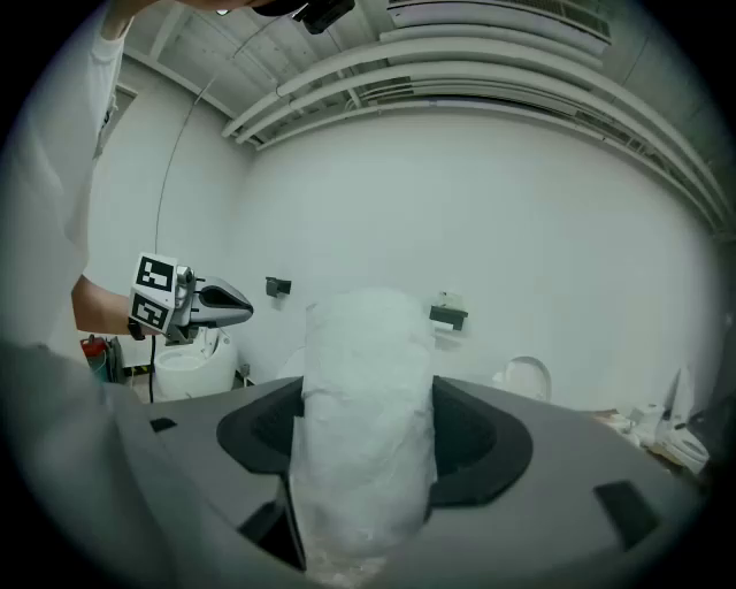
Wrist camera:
How much is the distance from the holder located at (450, 315) to point (352, 135)? (in cm) Return JSON.
=> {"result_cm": 150.3}
Give me the depth of the holder located at (450, 315). (in cm) Return JSON.
=> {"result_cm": 75.6}
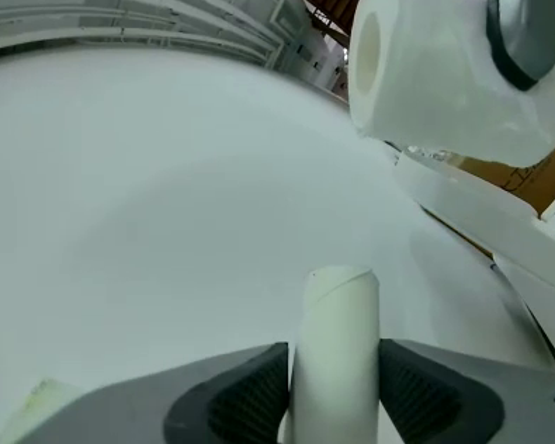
How much is the distance from point (495, 344) to point (337, 406)? (in cm) Return JSON.
=> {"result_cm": 48.8}
Give me the depth of point (346, 187). (in cm) Return JSON.
=> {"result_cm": 50.7}
